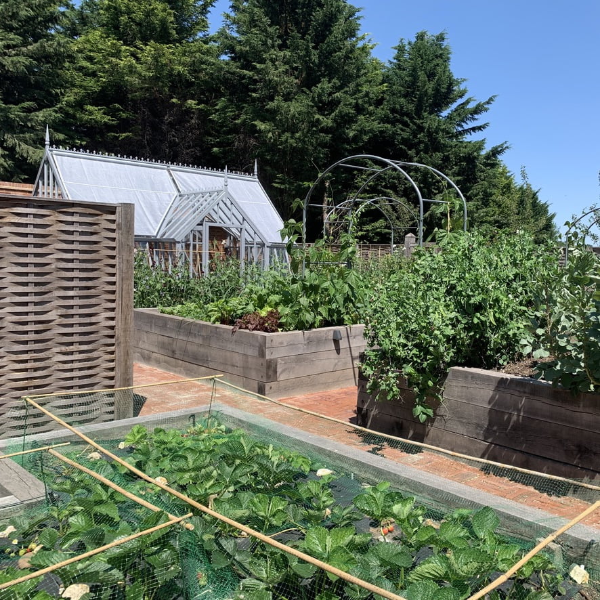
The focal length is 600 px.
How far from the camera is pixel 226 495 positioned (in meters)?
2.46

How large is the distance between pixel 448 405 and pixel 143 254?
253 inches

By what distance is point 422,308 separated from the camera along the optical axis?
4.21m

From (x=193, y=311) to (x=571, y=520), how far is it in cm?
545

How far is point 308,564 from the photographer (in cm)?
186

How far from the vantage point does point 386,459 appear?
116 inches

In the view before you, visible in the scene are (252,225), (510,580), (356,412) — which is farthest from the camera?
(252,225)

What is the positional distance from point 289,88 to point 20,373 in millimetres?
22647

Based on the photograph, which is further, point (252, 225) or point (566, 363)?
point (252, 225)

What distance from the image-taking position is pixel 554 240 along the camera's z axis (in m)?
4.14

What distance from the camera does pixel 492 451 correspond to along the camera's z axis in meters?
3.86

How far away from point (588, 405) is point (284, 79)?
23197 millimetres

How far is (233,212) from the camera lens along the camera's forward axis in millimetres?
15047

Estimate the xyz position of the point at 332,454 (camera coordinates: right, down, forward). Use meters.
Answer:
(0.16, 0.78, 3.00)

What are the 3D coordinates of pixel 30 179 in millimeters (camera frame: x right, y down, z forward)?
(-11085, -4950, 24516)

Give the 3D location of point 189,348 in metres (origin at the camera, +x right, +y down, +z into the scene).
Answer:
(-1.22, 0.54, 6.61)

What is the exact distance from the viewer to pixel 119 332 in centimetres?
420

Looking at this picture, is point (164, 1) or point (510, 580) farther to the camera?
point (164, 1)

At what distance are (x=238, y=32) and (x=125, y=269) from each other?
25881 millimetres

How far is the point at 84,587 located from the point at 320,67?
2606cm

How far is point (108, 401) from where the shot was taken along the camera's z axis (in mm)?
3756

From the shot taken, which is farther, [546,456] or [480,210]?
[480,210]

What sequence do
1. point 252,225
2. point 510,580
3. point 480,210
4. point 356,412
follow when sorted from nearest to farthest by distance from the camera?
1. point 510,580
2. point 356,412
3. point 252,225
4. point 480,210
